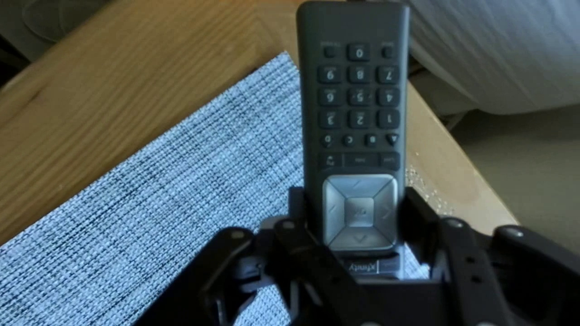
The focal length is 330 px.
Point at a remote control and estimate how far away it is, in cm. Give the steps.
Pixel: (353, 33)
Edge pixels: (303, 129), (404, 129)
Apparent size = 404 − 303 = 101 px
Actual size ≈ 4.5 cm
Distance = focal length × actual size ÷ apparent size = 330 × 4.5 ÷ 101 = 14.7 cm
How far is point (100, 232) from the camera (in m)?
0.20
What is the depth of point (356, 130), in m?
0.15
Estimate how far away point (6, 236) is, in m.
0.18
